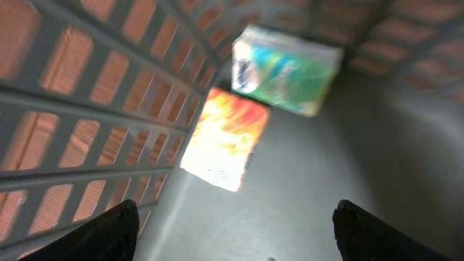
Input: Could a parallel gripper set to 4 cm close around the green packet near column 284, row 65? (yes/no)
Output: No
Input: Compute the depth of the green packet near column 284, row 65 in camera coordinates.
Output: Approximately 166 mm.
